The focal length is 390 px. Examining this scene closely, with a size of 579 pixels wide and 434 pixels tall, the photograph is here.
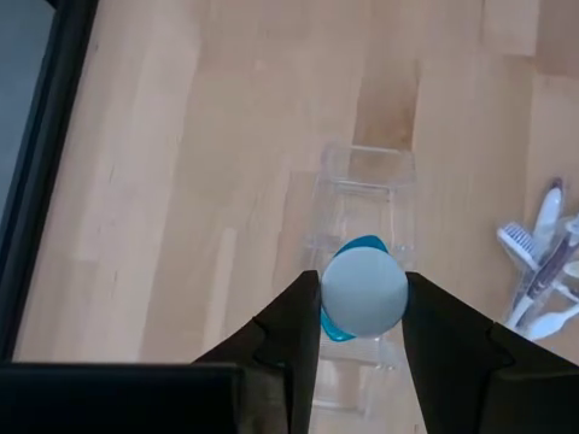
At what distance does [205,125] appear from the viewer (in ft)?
1.092

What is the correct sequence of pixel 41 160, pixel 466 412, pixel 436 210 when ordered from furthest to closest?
pixel 41 160 → pixel 436 210 → pixel 466 412

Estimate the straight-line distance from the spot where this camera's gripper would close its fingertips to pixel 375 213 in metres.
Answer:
0.202

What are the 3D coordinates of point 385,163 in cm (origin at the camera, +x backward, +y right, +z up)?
(-30.9, 7.7, 4.3)

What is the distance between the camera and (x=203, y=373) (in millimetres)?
36

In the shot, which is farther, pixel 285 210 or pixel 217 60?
pixel 217 60

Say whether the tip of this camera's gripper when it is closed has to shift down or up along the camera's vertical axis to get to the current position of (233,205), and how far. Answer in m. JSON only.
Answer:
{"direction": "up", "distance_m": 0.029}

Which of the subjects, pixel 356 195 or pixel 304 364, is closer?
pixel 304 364

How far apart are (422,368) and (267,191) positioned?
0.245 meters

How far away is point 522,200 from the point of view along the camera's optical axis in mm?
290

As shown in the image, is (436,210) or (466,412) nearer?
(466,412)

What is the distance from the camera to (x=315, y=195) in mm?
311

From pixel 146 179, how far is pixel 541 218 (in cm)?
31.4

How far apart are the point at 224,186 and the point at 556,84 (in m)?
0.285

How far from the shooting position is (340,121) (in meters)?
0.319

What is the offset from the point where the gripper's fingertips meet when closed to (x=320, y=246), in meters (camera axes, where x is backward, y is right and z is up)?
(-0.196, 0.005, -0.003)

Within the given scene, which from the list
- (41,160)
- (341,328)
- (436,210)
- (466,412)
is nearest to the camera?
(466,412)

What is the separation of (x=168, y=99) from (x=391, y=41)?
0.196 m

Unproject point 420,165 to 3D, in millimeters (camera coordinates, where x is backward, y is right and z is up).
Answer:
(-305, 105, 41)

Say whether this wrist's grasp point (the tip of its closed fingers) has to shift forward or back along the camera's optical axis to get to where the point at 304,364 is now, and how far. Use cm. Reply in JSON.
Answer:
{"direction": "back", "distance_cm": 3.6}

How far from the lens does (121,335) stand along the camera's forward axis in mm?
312

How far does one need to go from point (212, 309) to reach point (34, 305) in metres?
0.144

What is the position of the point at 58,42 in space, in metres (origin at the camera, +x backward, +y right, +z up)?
(-0.343, -0.192, 0.146)

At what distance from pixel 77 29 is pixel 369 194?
0.286 m

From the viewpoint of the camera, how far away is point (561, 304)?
0.854 feet

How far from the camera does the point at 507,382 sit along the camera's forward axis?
0.169 feet

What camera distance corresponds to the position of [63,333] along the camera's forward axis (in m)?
0.318
